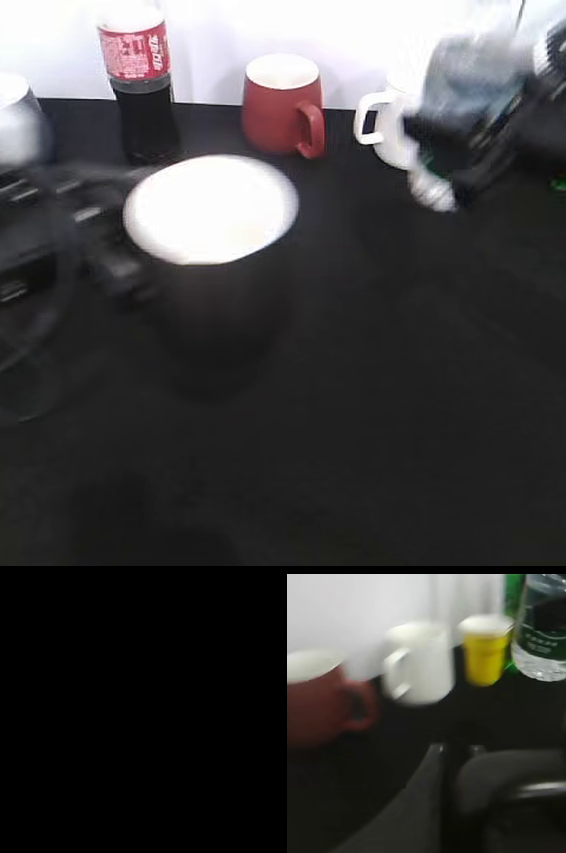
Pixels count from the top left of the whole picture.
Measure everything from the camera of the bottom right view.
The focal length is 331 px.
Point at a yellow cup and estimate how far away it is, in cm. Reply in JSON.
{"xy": [486, 650], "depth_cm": 47.1}
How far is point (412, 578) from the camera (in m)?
0.53
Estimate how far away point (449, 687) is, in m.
0.47
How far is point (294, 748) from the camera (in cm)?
34.8
